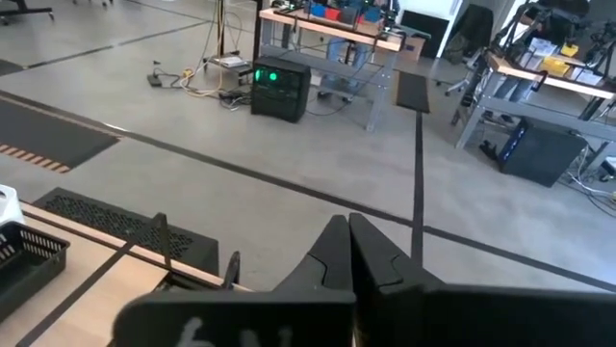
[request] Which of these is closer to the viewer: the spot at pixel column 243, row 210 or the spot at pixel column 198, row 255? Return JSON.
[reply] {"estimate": "spot at pixel column 198, row 255"}
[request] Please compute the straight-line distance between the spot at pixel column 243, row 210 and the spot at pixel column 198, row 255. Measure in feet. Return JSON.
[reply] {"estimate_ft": 3.3}
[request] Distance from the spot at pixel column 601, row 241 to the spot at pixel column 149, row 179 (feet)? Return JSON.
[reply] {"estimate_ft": 10.8}
